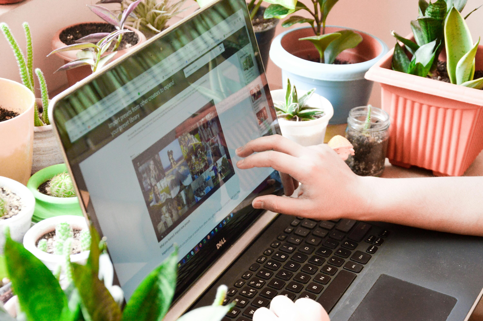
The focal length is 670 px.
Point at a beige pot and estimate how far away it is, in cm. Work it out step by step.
Position in the image: (45, 146)
Opposite edges: (39, 98), (46, 166)
Size in the image = √((46 − 39)² + (166 − 98)²) = 68 px
Actual size ≈ 9.7 cm
Depth = focal length × actual size / size in the image = 670 × 9.7 / 68 = 95.6 cm
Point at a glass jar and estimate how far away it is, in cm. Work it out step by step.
Position in the image: (367, 140)
Opposite edges: (367, 175), (368, 105)
Size in the image = √((368 − 367)² + (175 − 105)²) = 70 px
Actual size ≈ 10.9 cm
Depth = focal length × actual size / size in the image = 670 × 10.9 / 70 = 104.3 cm
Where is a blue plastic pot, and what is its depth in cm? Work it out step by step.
Position in the image: (327, 75)
Opposite edges: (270, 48), (372, 83)
Size in the image = √((372 − 270)² + (83 − 48)²) = 108 px
Actual size ≈ 18.1 cm
Depth = focal length × actual size / size in the image = 670 × 18.1 / 108 = 112.3 cm
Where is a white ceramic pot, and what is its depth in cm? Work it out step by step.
Position in the image: (50, 228)
Opposite edges: (24, 246), (87, 228)
Size in the image = √((87 − 24)² + (246 − 228)²) = 66 px
Actual size ≈ 7.9 cm
Depth = focal length × actual size / size in the image = 670 × 7.9 / 66 = 80.2 cm
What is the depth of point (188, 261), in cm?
84.0
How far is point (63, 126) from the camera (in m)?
0.707
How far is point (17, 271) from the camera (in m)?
0.577
